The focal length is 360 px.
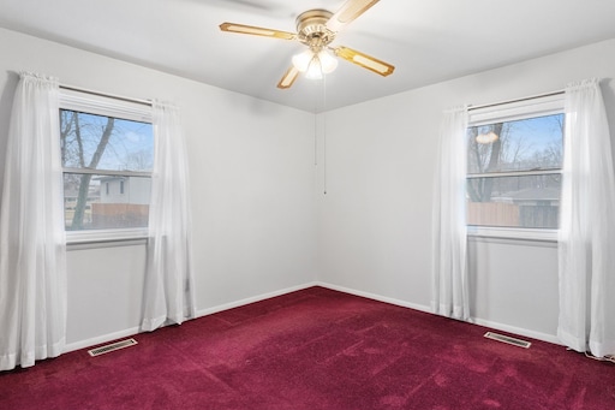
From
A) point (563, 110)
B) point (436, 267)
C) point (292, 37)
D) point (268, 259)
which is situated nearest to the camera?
point (292, 37)

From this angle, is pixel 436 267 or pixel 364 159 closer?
pixel 436 267

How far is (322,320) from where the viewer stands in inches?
146

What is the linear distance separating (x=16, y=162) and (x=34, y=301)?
1017mm

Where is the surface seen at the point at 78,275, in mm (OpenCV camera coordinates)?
(-1910, 590, 3042)

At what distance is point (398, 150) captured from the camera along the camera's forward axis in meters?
4.22

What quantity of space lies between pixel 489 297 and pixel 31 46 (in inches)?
176

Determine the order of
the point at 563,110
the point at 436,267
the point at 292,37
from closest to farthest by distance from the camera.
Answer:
the point at 292,37
the point at 563,110
the point at 436,267

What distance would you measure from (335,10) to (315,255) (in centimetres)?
341

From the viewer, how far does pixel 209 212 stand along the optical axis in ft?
12.9

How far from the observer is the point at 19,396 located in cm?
229

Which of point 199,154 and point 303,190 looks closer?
point 199,154

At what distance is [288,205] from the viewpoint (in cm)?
477

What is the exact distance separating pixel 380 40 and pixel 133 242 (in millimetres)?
2775

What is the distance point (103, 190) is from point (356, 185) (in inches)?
112

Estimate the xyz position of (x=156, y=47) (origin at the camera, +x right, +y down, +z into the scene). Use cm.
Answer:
(-124, -129, 296)

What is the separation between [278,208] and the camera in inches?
183

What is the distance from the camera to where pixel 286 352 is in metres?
2.93

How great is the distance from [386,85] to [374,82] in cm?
19

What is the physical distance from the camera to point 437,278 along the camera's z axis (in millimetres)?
3755

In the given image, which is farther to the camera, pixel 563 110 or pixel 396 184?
pixel 396 184

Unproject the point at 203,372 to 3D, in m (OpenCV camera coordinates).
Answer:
(-0.74, 1.19, 2.62)

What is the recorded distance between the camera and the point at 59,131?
287cm
